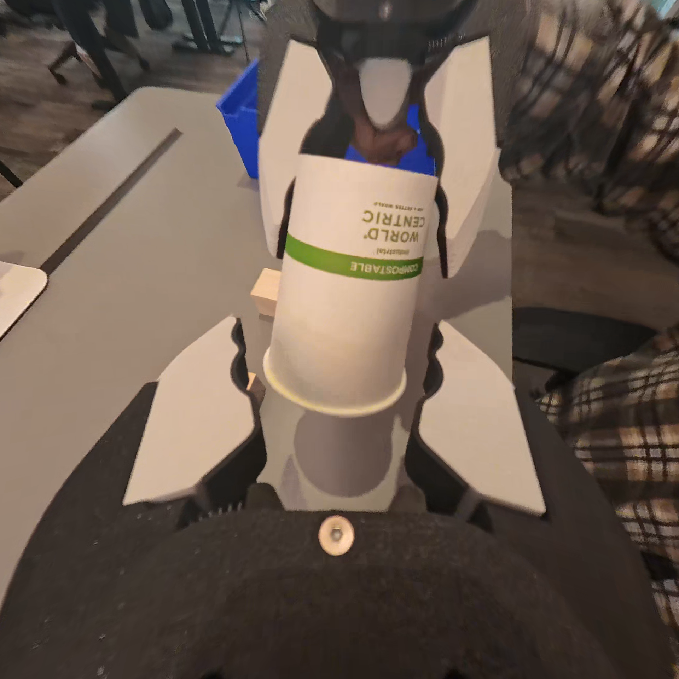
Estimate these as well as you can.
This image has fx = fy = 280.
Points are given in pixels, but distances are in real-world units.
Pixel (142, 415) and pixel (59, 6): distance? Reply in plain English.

The estimated distance from pixel (59, 6) to pixel (142, 415) is 305.6 cm.

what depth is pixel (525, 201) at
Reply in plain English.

In this image, the depth of pixel (525, 201) is roughly 151.9 cm.

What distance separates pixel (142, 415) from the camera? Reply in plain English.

The distance from the camera to pixel (142, 415) is 7.5 cm.

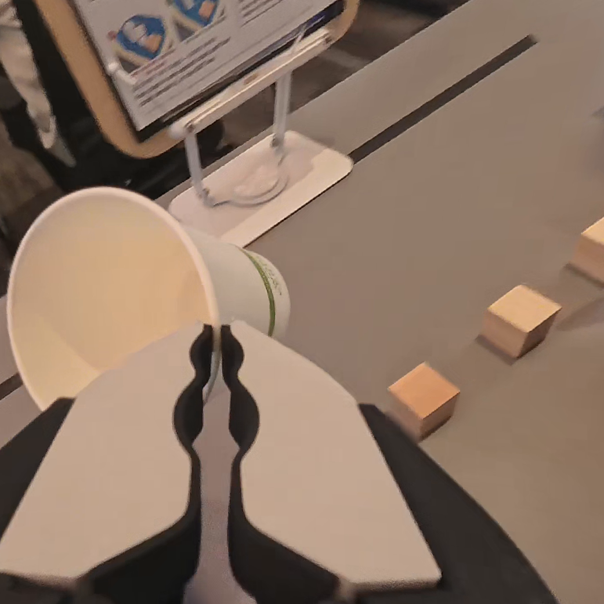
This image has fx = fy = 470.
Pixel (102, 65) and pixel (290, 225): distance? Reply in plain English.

The estimated distance from pixel (290, 225) to pixel (102, 65) is 27.7 cm.

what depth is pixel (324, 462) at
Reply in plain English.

In this image, the depth of pixel (324, 462) is roughly 8.0 cm.

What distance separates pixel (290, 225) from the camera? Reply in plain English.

The distance from the camera to pixel (290, 225) is 62.1 cm.

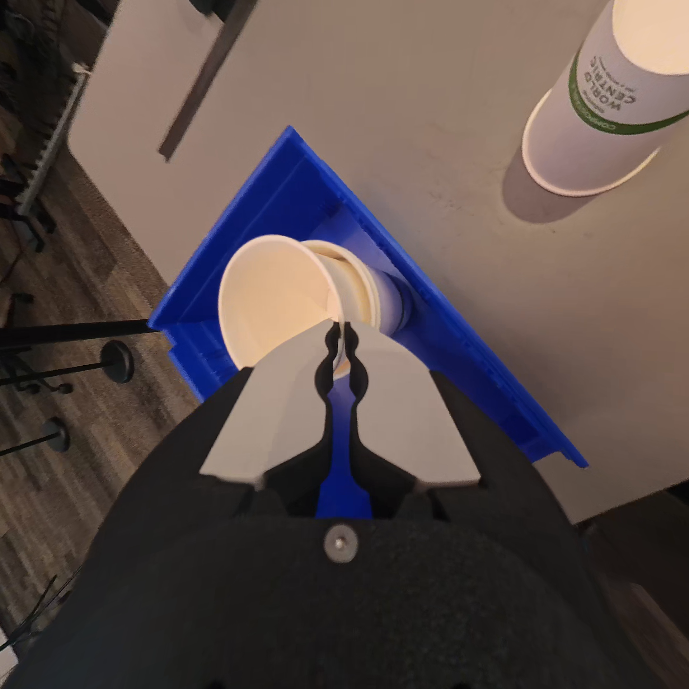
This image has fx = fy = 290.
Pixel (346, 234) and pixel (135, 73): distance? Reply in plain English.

The estimated distance from pixel (135, 73) to pixel (346, 234) is 35.4 cm.

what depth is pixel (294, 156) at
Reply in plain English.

In this image, the depth of pixel (294, 156) is roughly 21.3 cm.

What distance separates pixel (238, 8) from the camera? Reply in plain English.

The distance from the camera to pixel (238, 8) is 30.3 cm.

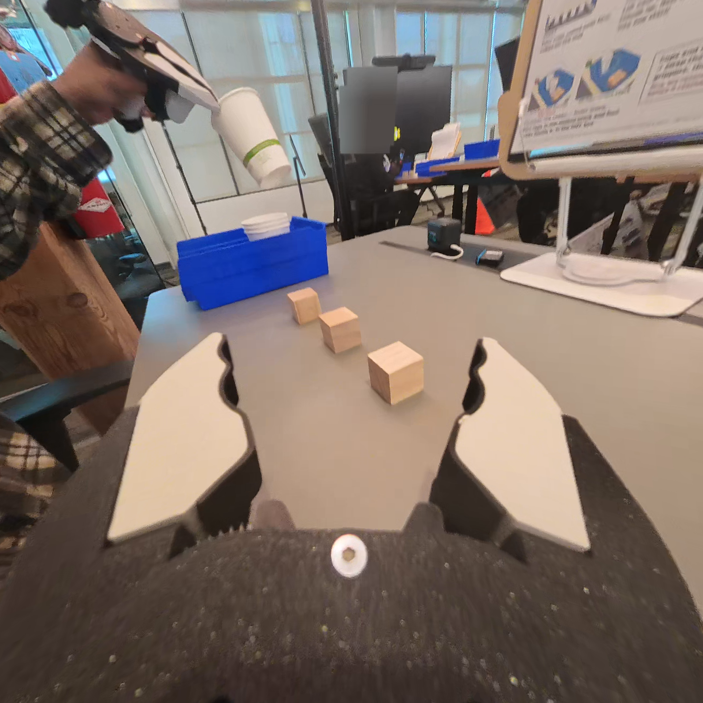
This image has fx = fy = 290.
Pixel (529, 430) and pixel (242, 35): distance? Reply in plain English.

The estimated distance from pixel (242, 35) to pixel (529, 430) is 591.0 cm.

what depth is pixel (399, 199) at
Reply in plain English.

In this image, the depth of pixel (399, 199) is roughly 258.8 cm.

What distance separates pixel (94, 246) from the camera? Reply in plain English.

The distance from the camera to pixel (94, 246) is 230.8 cm.

